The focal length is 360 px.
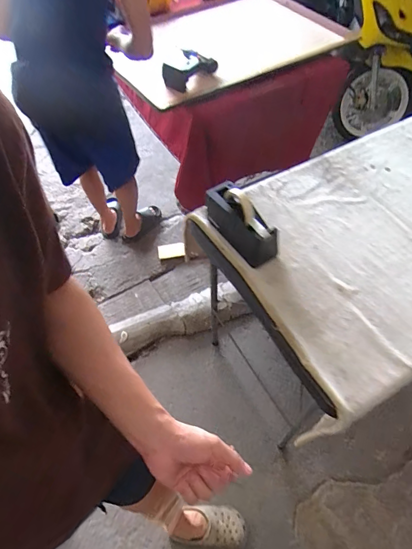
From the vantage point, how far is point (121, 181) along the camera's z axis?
128.3 cm

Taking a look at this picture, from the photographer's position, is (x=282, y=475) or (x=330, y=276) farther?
(x=282, y=475)

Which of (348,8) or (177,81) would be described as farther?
(348,8)

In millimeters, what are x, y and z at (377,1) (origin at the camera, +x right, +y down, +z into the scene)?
(884, -1411, 1835)

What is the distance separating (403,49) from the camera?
1.93m

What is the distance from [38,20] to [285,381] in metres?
1.39

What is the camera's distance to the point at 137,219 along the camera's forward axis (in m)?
1.79

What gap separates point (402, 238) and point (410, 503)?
92.8cm

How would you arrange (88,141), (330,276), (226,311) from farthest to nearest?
(226,311)
(88,141)
(330,276)

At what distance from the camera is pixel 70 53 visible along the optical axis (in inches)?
41.65

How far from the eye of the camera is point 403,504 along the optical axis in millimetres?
1181

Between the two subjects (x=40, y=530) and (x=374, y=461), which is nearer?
(x=40, y=530)

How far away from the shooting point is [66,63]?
1.06 metres

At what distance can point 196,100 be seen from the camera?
1.20 meters

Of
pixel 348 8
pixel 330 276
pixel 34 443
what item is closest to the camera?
pixel 34 443

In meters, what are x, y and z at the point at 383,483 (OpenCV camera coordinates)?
(0.605, 0.714, 1.212)

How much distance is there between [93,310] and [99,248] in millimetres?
1413

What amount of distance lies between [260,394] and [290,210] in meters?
0.75

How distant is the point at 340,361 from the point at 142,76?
45.97 inches

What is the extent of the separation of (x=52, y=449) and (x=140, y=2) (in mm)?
1168

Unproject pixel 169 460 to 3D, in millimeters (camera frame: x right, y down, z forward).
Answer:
(-44, 225, 431)

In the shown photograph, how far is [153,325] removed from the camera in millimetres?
1534

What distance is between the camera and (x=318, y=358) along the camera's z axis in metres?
0.71
